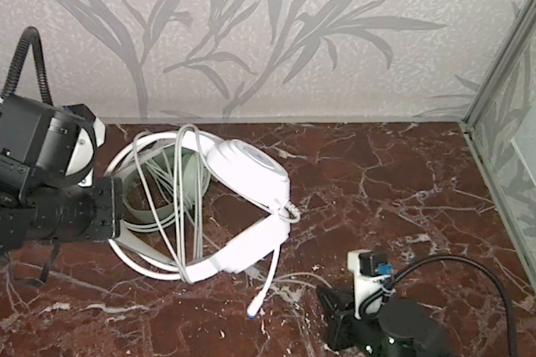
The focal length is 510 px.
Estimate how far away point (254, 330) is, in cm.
90.9
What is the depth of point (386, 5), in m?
1.048
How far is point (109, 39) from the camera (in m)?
1.099
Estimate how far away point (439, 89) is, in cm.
122.0
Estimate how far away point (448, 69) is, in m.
1.176
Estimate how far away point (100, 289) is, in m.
0.959
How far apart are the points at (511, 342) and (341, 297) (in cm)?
39.2
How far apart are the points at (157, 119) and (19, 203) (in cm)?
86.6
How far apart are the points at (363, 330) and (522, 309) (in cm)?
44.1
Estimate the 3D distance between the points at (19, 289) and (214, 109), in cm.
60.2
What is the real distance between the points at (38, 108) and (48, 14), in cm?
70.9
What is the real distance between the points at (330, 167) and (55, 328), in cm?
66.2
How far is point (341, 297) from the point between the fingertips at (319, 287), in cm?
7.4
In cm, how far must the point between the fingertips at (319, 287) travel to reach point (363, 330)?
12.2
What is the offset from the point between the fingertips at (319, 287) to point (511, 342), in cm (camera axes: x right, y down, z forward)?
35.5, 11.6, 8.5
